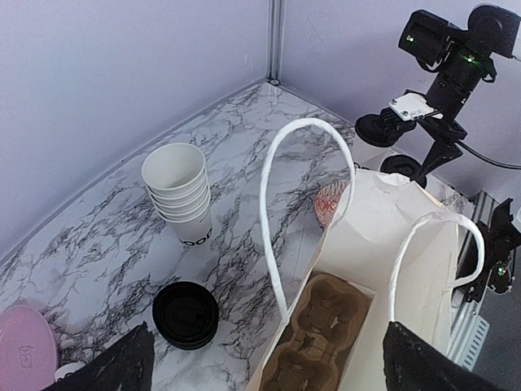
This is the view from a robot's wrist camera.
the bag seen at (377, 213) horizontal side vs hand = right
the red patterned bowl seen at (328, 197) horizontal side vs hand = right
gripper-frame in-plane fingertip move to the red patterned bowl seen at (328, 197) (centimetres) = 11.4 right, then 11.6 down
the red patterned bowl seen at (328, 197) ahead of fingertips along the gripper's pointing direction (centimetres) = 39.6
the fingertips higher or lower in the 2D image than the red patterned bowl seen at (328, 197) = lower
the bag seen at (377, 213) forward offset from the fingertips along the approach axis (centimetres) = 17.0
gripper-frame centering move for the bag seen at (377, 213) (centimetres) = 11.1 right, then 3.3 down
